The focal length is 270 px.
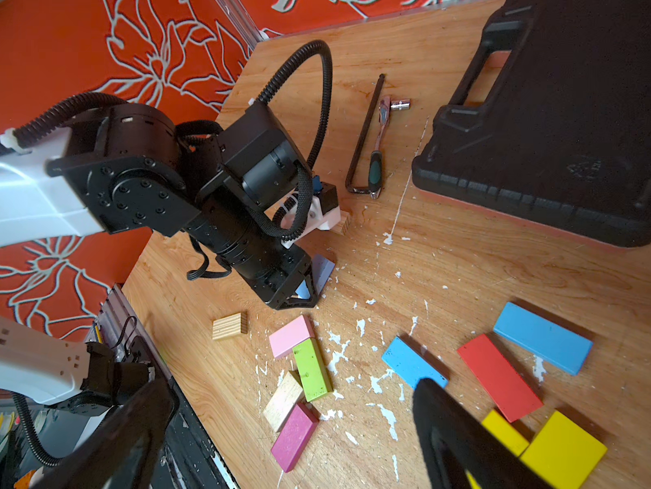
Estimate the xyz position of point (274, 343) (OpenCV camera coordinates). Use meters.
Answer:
(-0.071, 0.126, 0.369)

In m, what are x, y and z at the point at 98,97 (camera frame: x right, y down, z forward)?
(-0.176, -0.106, 0.188)

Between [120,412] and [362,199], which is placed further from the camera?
[362,199]

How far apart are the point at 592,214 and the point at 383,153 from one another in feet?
0.771

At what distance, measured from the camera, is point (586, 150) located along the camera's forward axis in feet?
0.838

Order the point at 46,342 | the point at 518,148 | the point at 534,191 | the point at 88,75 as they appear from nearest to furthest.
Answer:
the point at 534,191
the point at 518,148
the point at 46,342
the point at 88,75

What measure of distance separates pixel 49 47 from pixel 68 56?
2.9 centimetres

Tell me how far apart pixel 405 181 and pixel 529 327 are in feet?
0.663

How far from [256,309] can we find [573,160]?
392 millimetres

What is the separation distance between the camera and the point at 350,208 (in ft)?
1.337

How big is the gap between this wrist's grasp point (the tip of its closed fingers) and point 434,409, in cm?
4.5

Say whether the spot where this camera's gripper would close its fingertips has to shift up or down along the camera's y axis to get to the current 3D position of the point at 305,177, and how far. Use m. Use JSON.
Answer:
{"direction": "up", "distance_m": 0.104}

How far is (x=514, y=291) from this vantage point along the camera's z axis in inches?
11.43

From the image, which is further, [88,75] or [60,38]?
[88,75]

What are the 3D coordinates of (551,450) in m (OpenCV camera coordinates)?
(0.168, 0.145, 0.234)

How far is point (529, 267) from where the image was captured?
29.3 centimetres

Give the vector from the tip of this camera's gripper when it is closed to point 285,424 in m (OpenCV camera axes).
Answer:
(-0.037, 0.150, 0.229)

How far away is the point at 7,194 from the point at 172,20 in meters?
0.643

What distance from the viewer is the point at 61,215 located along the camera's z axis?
0.174 metres

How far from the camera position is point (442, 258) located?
1.084 feet

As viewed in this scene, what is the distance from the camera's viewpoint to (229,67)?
722 mm

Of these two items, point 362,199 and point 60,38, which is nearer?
point 362,199

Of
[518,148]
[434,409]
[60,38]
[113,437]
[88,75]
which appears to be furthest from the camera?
[88,75]

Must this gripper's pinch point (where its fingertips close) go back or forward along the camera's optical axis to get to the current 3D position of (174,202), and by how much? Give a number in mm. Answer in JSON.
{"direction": "forward", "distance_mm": 98}

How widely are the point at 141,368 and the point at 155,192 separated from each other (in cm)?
42.0

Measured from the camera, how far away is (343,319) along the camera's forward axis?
0.356 m

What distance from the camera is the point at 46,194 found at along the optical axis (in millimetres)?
162
